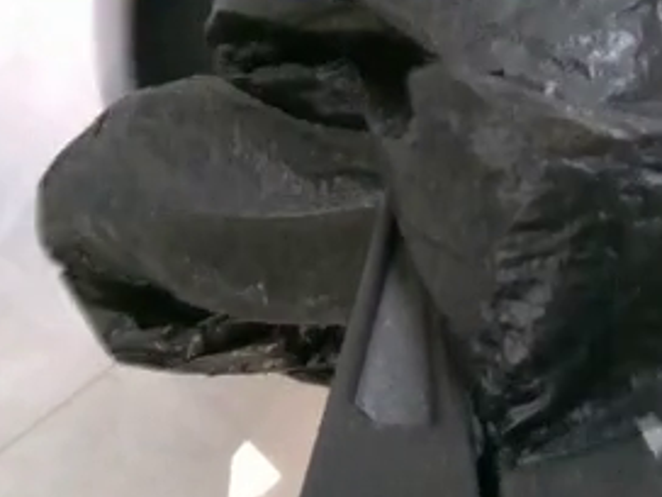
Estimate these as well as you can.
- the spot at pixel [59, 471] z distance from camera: 21.1 in
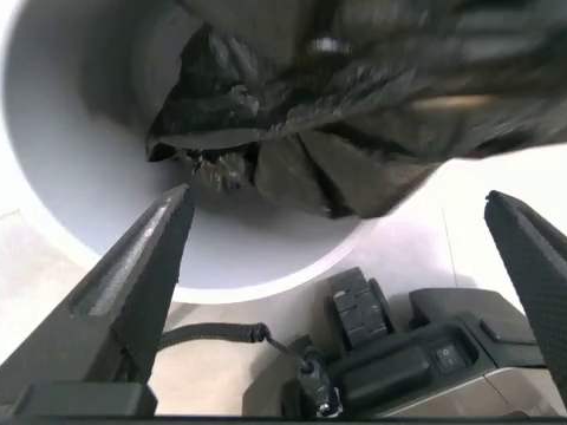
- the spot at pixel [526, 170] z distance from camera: 23.6 in
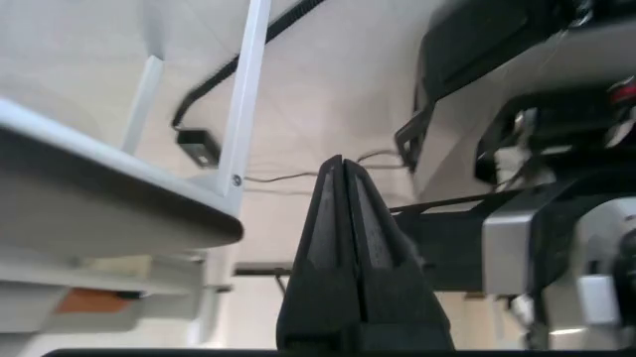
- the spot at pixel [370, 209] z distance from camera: 4.2 in
